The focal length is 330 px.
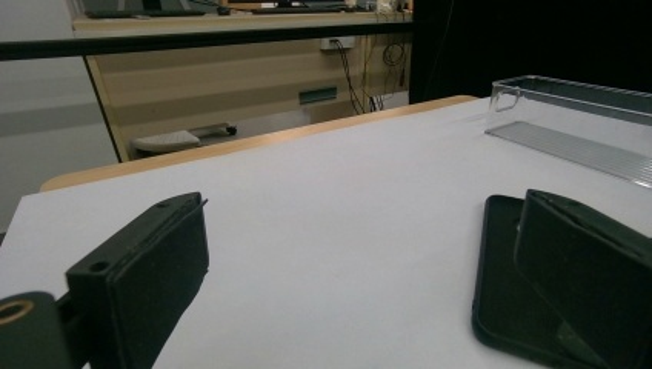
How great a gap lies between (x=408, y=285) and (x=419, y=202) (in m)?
0.11

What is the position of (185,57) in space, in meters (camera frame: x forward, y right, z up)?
(1.276, -0.539, 0.487)

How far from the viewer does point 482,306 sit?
21.1 centimetres

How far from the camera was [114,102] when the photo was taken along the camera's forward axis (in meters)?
1.22

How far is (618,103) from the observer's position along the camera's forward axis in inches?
16.04

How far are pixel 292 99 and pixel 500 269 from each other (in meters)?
1.46

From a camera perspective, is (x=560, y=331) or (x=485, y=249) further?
(x=485, y=249)

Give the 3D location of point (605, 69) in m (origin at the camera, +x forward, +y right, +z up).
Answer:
(0.910, 0.771, 0.314)

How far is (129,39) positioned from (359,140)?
805 mm

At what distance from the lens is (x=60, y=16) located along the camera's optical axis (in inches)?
40.19

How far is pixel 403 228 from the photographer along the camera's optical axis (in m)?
0.29

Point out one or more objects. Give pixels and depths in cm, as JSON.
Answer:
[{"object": "case", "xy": [500, 292], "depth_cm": 22.0}]

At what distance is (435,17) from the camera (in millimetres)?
1374

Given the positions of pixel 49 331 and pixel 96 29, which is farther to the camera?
pixel 96 29

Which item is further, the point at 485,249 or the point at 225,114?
the point at 225,114

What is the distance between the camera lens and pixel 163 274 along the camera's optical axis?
0.229 feet

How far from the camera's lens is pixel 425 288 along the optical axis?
0.23 m

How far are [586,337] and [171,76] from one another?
4.745 ft
